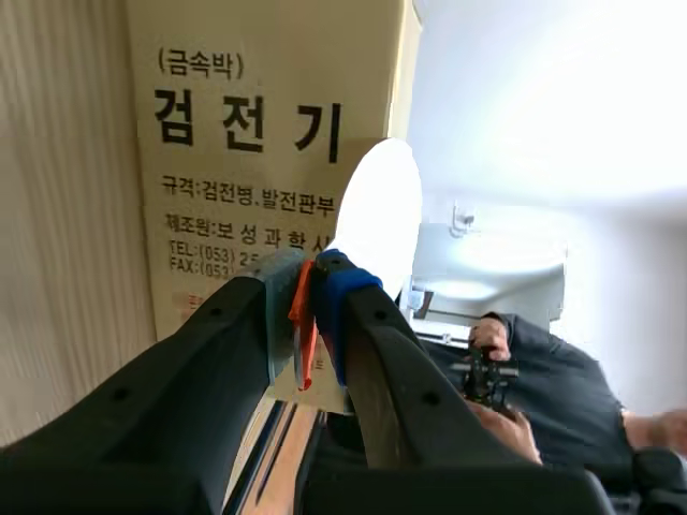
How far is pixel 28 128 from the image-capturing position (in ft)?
0.409

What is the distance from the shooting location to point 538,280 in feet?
9.402

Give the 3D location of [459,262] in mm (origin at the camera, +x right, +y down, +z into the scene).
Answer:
(774, 53, 2954)

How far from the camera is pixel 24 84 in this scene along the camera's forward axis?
0.121 m

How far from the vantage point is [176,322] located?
0.198 m

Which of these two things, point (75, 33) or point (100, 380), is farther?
point (100, 380)

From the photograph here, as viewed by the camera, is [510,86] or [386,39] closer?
[386,39]

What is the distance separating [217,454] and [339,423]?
827mm

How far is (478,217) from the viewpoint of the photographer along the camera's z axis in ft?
9.065

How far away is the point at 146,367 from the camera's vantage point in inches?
2.72

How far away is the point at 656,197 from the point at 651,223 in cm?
34.5

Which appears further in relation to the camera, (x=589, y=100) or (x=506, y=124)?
(x=506, y=124)

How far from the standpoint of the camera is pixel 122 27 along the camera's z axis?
6.02 inches

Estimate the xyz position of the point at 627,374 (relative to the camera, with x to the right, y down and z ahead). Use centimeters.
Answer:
(160.8, 69.7, 240.1)

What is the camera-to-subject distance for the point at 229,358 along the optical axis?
0.082 m

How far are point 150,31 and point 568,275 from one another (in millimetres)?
2830

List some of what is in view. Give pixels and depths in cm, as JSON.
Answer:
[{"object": "cardboard box", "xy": [248, 129], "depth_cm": 15.6}, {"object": "white round paddle", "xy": [378, 205], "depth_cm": 16.1}]

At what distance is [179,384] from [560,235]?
2.916m
